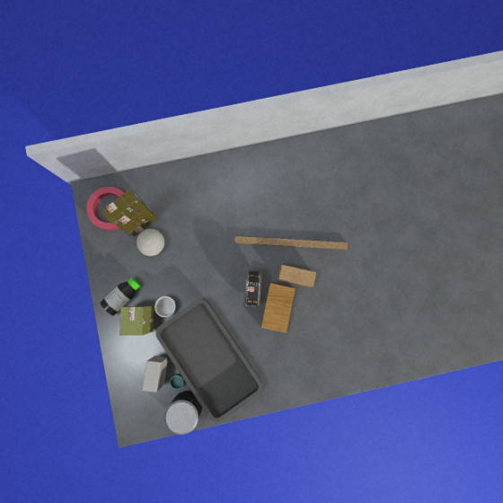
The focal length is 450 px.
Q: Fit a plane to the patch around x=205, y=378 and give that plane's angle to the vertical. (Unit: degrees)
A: around 90°
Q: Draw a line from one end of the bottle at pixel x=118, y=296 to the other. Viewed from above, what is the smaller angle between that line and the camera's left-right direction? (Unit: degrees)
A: around 44°
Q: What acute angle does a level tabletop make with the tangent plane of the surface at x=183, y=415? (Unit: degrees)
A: around 0°
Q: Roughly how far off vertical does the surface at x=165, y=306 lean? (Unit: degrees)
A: around 89°
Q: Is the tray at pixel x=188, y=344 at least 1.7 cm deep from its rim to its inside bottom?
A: yes
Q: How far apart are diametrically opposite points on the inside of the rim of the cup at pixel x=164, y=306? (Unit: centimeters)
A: around 4.5 cm
